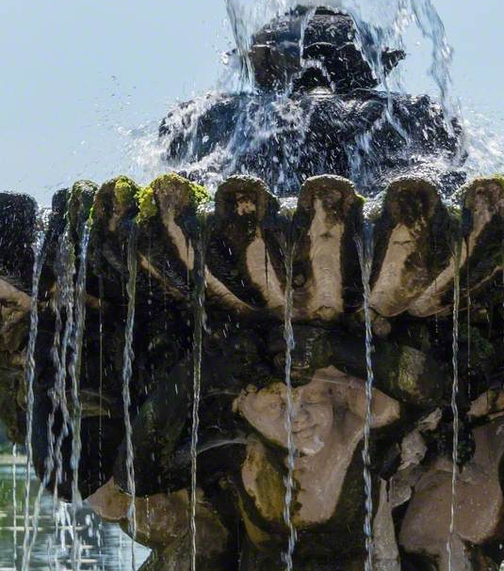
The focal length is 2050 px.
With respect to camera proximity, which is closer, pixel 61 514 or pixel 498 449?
pixel 498 449

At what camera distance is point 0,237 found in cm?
655

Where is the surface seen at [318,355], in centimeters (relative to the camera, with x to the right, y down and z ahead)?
(22, 23, 663)

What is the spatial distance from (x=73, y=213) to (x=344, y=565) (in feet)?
5.09

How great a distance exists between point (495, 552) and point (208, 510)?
1026 mm

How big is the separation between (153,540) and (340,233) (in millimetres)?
1822

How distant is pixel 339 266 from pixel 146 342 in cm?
102

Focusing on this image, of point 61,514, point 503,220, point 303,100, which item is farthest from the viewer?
point 61,514

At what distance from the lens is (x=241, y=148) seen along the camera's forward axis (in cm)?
757

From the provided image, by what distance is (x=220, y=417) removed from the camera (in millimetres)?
6866

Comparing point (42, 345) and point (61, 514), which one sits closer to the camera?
point (42, 345)

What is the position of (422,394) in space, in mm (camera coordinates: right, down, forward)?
(561, 360, 6751)

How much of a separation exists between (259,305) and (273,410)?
1.33 feet

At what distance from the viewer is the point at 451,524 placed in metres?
7.07

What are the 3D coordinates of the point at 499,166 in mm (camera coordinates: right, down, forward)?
(944, -453, 7808)

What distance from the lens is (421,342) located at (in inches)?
268

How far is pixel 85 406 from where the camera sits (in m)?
7.13

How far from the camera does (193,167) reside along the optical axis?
7.54 metres

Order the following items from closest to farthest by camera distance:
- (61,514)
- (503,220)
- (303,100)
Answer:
(503,220) → (303,100) → (61,514)

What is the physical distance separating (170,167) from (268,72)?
58cm

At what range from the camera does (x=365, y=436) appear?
678 centimetres

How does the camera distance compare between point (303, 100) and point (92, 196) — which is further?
point (303, 100)

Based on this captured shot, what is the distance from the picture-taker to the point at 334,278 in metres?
6.37
